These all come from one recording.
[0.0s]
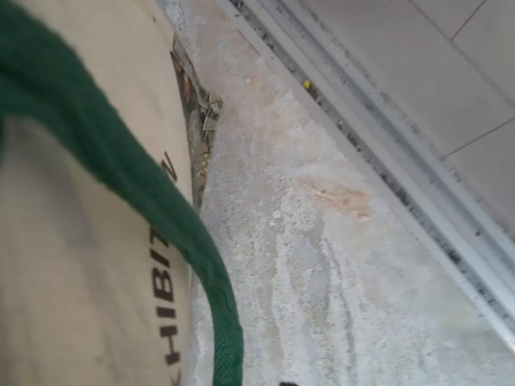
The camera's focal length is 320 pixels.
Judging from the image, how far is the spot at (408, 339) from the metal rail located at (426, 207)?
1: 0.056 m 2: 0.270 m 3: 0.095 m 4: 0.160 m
3: 0.095 m
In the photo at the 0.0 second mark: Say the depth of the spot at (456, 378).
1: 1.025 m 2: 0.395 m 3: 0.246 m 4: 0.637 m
3: 0.246 m
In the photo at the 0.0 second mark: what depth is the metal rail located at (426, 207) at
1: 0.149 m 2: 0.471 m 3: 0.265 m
3: 0.265 m
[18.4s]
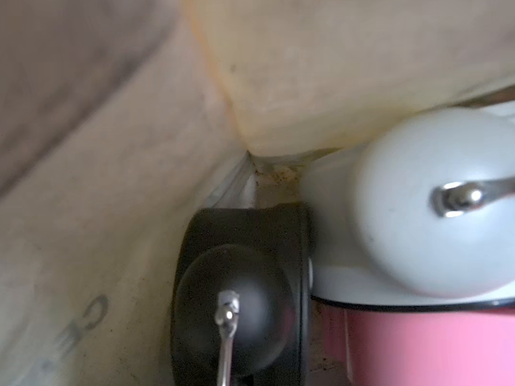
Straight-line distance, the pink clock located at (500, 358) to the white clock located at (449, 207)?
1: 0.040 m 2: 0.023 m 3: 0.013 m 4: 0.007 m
1: 0.040 m
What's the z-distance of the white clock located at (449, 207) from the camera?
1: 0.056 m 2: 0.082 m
2: 0.082 m
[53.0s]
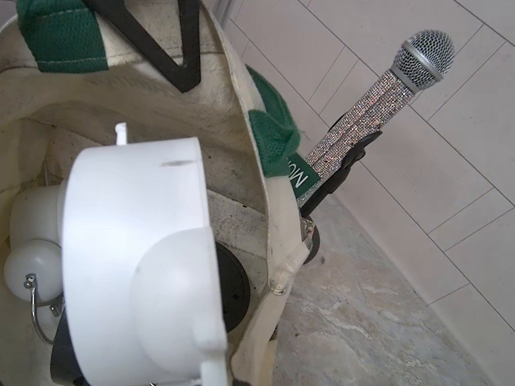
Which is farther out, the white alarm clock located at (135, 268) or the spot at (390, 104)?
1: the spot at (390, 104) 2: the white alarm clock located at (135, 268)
1: the spot at (390, 104)
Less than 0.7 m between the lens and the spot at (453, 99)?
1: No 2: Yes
2: Yes
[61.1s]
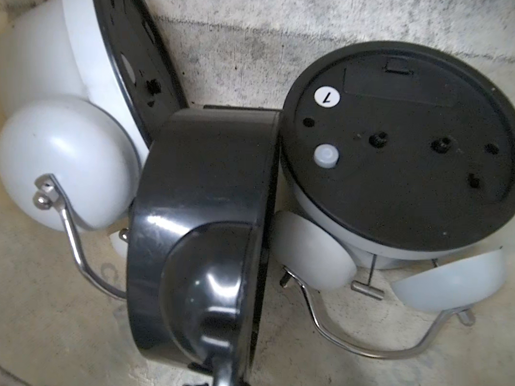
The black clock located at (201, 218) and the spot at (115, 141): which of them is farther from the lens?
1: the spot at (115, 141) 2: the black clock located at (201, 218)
1: the spot at (115, 141)
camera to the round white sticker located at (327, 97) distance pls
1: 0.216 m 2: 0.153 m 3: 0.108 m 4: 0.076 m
2: 0.153 m
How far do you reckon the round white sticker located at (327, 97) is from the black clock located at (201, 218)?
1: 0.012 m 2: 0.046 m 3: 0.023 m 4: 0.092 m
4: 0.092 m
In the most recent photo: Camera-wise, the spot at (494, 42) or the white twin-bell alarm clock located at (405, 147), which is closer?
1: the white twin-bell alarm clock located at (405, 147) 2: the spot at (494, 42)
1: the white twin-bell alarm clock located at (405, 147)
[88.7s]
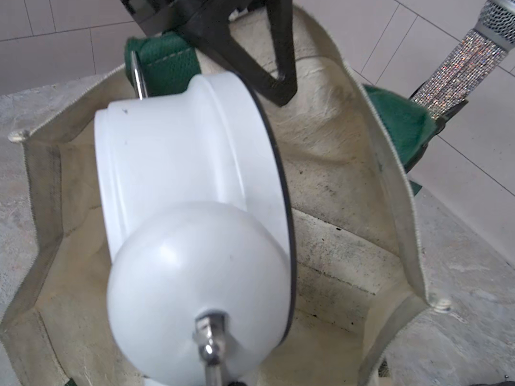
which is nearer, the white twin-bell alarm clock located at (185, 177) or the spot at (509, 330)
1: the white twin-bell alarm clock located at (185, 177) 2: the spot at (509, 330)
1: the white twin-bell alarm clock located at (185, 177)
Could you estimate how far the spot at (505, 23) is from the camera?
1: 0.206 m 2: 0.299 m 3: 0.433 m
2: 0.299 m
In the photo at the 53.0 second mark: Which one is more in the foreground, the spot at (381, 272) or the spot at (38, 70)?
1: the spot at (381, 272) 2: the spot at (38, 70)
2: the spot at (38, 70)
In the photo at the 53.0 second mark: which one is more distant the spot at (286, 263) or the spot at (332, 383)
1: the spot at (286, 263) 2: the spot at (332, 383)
2: the spot at (332, 383)
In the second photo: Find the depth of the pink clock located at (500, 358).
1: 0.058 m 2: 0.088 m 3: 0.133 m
2: 0.088 m
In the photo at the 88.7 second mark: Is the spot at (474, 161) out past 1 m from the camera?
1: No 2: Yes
1: No
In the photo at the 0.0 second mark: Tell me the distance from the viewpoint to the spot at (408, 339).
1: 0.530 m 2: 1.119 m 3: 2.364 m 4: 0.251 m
4: 0.251 m
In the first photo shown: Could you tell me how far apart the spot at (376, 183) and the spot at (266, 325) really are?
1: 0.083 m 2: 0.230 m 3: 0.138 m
3: 0.138 m
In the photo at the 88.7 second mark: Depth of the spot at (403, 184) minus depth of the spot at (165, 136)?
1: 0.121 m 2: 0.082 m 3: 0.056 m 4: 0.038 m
4: 0.038 m
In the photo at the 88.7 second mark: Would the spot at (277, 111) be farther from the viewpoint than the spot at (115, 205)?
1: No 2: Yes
2: Yes
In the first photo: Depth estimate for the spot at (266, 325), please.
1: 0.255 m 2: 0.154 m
1: 0.255 m
